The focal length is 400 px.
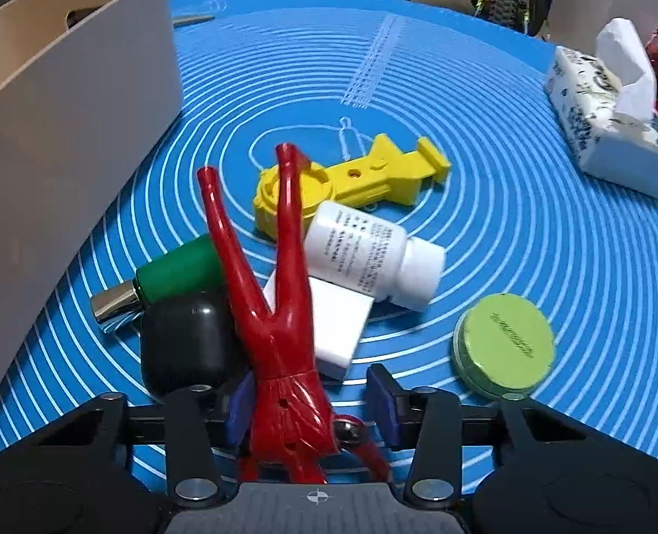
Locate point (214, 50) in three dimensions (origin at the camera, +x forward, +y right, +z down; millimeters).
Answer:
(334, -108, -209)

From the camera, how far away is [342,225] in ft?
0.556

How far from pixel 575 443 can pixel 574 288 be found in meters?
0.170

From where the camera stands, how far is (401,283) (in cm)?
16.8

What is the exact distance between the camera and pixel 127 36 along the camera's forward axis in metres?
0.169

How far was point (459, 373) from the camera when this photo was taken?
170 mm

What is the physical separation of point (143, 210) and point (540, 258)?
237 millimetres

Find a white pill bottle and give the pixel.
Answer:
(374,253)

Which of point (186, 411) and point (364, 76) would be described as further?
point (364, 76)

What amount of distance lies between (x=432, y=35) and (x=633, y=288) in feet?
1.046

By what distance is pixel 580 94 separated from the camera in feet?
0.813

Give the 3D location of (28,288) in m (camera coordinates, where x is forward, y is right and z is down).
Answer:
(0.159, -0.149, 0.009)

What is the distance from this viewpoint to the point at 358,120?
0.272m

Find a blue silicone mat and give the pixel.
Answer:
(562, 280)

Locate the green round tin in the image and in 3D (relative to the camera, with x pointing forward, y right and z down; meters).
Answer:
(503, 344), at (0.163, 0.077, 0.034)

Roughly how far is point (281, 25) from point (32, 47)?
25.2cm

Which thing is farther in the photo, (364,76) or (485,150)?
(364,76)

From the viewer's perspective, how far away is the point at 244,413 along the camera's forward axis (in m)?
0.106

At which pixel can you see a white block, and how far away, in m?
[336, 328], 0.157 m

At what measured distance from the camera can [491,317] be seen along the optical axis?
17.0cm

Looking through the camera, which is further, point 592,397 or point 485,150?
point 485,150

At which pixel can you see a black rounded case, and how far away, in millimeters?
(188, 344), 152 millimeters
